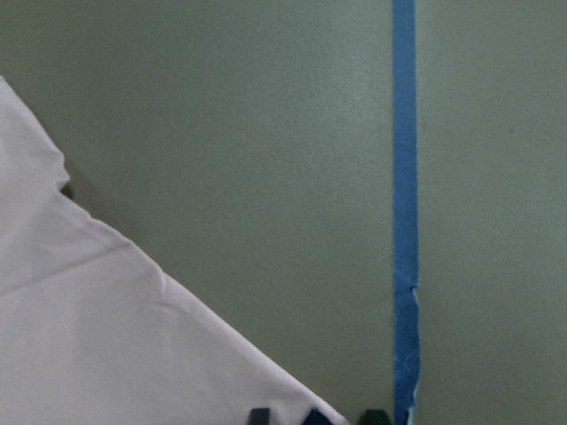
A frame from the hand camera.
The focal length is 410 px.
Operator: the surface at (369, 367) or the surface at (438, 49) nearer to camera
Use a full sentence.
Robot: Of the surface at (438, 49) and the surface at (369, 367), the one nearer the lens is the surface at (369, 367).
Operator: the depth at the surface at (438, 259)? Use a full sentence.
Robot: The estimated depth of the surface at (438, 259) from the camera is 0.167 metres.
Operator: Give the depth of the surface at (424, 147) relative to the camera. Use a full sentence.
Robot: Judging by eye, the surface at (424, 147) is 0.177 metres from the camera.
Operator: How much is the distance from the surface at (110, 296) to the surface at (369, 367)? Use a full sentence.
Robot: Measured point to point, the surface at (110, 296) and the surface at (369, 367) are 0.105 metres apart.
